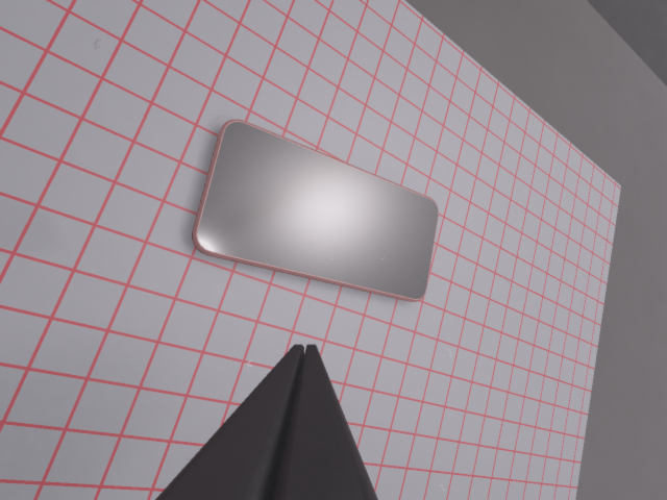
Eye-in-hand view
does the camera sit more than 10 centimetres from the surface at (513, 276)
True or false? true
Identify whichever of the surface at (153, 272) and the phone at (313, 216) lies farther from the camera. That would be the phone at (313, 216).
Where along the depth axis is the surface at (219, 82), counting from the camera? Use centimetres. About 17 centimetres.
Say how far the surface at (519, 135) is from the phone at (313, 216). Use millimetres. Best guess: 204 millimetres.
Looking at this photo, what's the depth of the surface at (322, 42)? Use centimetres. I'd estimate 20 centimetres.
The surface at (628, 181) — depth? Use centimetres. Around 36 centimetres.
